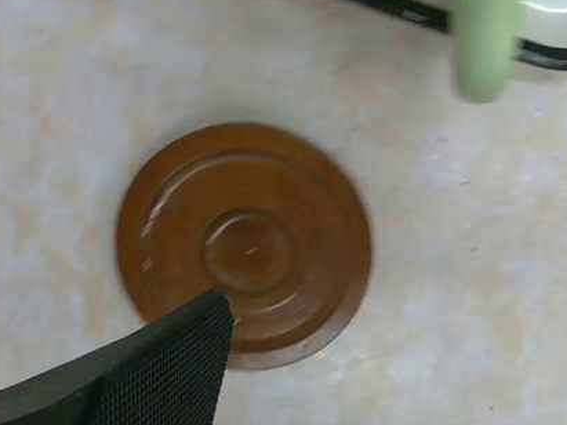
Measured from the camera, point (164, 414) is 11 cm away.
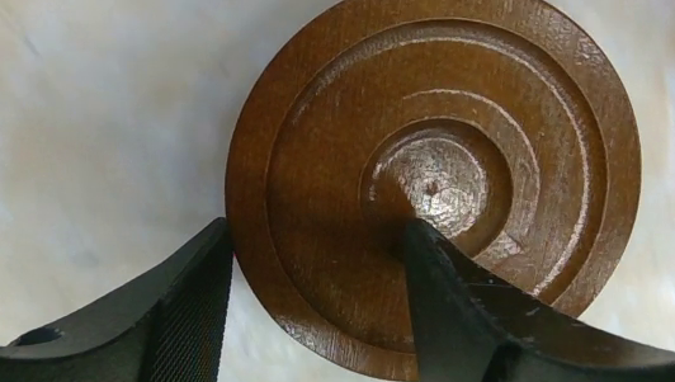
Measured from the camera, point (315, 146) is 14 cm away.
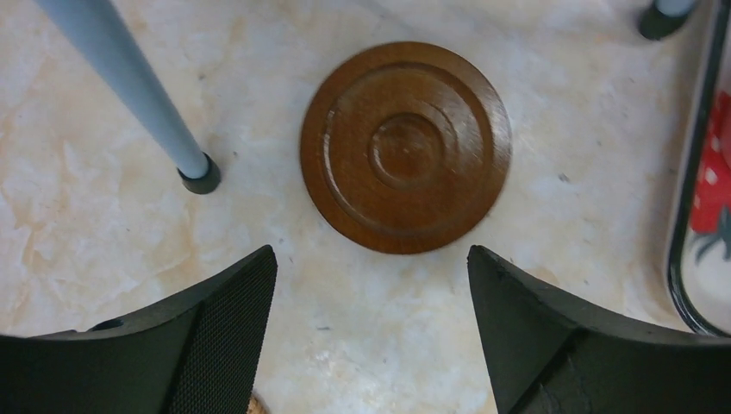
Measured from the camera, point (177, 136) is 15 cm away.
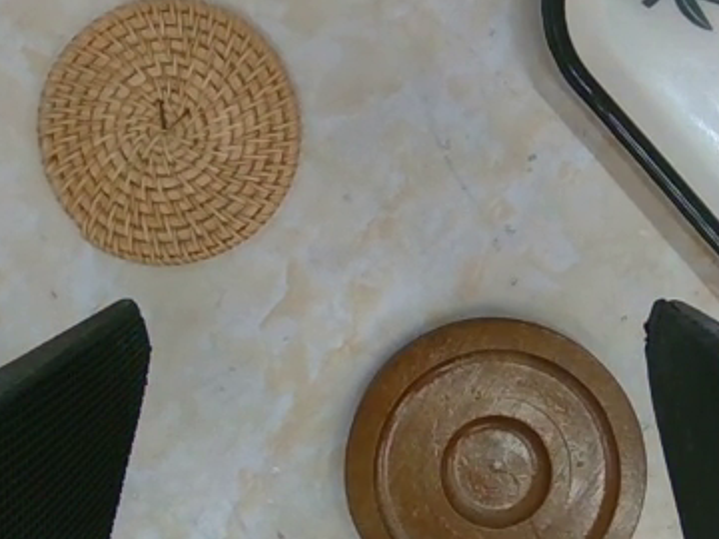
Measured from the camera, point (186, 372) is 33 cm away.
